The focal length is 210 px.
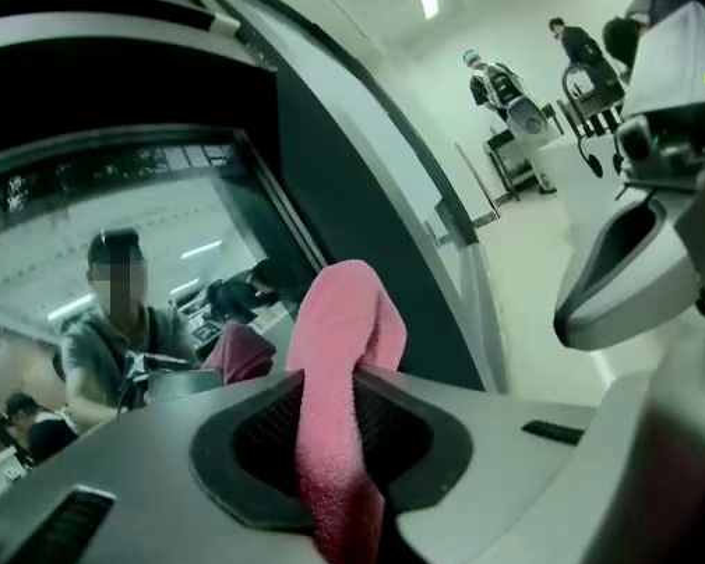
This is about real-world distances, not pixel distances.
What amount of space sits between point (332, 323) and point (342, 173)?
138 mm

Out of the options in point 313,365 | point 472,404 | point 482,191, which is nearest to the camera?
point 472,404

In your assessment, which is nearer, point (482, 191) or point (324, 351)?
point (324, 351)

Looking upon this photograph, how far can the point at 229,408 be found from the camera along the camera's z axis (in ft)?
0.20

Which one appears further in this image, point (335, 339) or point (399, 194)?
point (399, 194)

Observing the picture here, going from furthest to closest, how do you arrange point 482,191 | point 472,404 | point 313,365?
point 482,191 > point 313,365 > point 472,404

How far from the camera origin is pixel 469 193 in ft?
7.14

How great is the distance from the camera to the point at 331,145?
168 mm

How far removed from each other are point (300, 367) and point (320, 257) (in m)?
0.14

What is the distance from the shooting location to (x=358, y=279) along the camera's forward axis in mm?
120

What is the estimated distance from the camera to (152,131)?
0.11 m

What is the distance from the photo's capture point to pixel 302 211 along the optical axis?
213 mm

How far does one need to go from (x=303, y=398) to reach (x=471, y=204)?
2702 millimetres

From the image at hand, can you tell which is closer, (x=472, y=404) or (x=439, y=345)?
(x=472, y=404)

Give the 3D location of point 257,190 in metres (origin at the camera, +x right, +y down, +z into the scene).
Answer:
(-0.109, -0.106, 0.214)

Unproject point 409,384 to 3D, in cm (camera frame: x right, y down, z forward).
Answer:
(2.5, 4.3, 8.5)

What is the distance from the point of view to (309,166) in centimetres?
18.6

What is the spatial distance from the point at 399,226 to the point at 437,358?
14.9cm

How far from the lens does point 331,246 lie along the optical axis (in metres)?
0.22

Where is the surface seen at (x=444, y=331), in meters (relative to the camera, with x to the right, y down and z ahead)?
(0.093, 0.050, 0.206)

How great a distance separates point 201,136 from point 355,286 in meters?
0.22

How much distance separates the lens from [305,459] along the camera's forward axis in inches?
3.29

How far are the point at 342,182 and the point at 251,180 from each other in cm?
11.5
